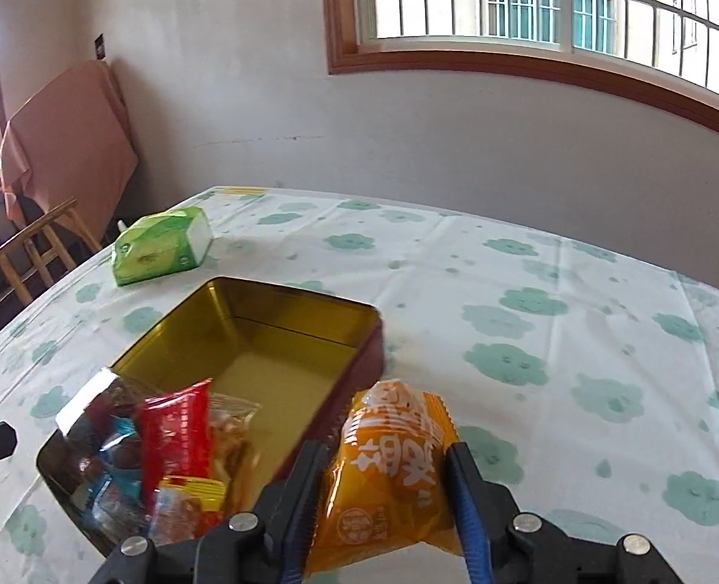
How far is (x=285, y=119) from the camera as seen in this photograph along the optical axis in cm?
136.3

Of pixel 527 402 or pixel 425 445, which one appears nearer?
pixel 425 445

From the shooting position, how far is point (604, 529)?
154 millimetres

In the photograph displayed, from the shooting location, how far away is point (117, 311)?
403 mm

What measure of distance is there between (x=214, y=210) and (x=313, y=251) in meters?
0.306

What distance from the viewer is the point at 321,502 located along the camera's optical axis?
0.284 feet

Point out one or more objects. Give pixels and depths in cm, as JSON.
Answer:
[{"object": "orange snack packet", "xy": [392, 471], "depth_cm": 8.6}, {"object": "tin", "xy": [269, 349], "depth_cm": 31.7}, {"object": "tablecloth", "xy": [605, 357], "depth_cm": 27.4}]

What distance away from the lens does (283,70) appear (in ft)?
4.116

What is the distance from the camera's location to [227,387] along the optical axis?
0.284 m

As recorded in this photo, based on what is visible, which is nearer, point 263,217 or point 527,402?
point 527,402

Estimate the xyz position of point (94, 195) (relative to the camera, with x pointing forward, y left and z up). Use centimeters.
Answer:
(176.7, 154.8, 63.0)

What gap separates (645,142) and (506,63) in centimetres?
44.3

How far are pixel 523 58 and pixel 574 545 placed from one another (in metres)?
1.143

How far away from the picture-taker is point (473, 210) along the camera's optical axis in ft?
3.819

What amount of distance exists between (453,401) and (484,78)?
1.035 m

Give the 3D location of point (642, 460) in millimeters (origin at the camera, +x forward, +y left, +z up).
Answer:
(187, -197, -109)

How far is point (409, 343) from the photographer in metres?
0.310

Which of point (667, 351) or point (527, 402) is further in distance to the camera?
point (667, 351)
